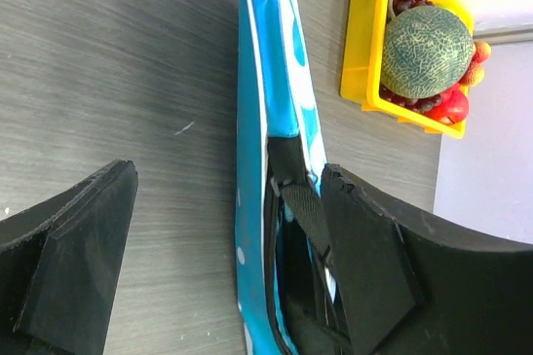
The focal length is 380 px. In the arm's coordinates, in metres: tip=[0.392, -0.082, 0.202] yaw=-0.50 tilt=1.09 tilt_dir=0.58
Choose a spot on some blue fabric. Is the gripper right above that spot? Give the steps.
Blue fabric: pixel (277, 106)
Where the gripper would land: (59, 151)
Error right in the image: about 0.063 m
Error up in the image: about 0.029 m
Image right, in the arm's axes = (cos(yaw), sin(yaw)) = (cos(-0.50), sin(-0.50)) = (0.878, -0.479)
Image up, in the arm's axes = (-sin(yaw), cos(yaw)) = (0.479, 0.878)
Move = error right * image right + error up * image up = 0.063 * (0.878, -0.479) + 0.029 * (0.479, 0.878) = (0.069, -0.005) m
Goal = tip + move = (0.392, -0.082) + (0.069, -0.005) = (0.461, -0.087) m
Length of the move = sqrt(0.069^2 + (-0.005)^2) = 0.069 m
Lined up (within 0.02 m)? 0.069 >= 0.02, so no
